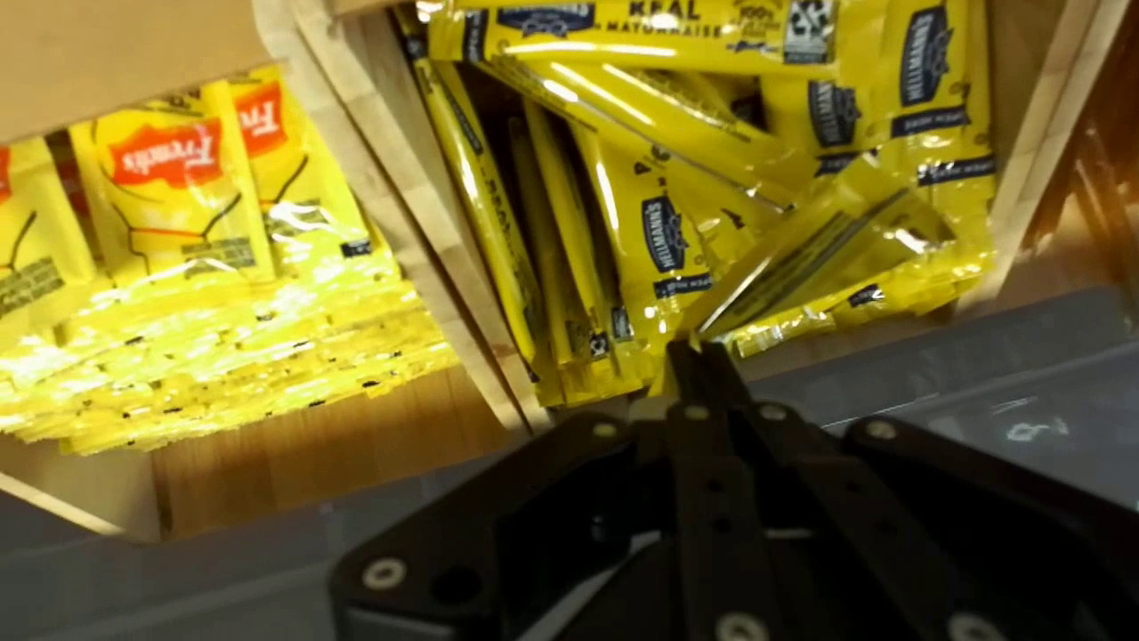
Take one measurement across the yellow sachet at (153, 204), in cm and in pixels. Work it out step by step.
Physical size ≈ 3.6 cm
Opposite edges: (93, 220), (252, 179)
Apparent size = √((252 - 93)² + (220 - 179)²) = 164 px
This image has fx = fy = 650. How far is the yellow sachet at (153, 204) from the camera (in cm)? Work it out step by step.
Depth = focal length · physical size / apparent size = 650 · 3.6 / 164 = 14.3 cm
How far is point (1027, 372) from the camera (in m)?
0.243
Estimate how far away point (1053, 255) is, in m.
0.239
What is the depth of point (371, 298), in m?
0.175
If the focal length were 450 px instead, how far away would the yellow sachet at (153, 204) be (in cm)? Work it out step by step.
Depth = focal length · physical size / apparent size = 450 · 3.6 / 164 = 9.9 cm
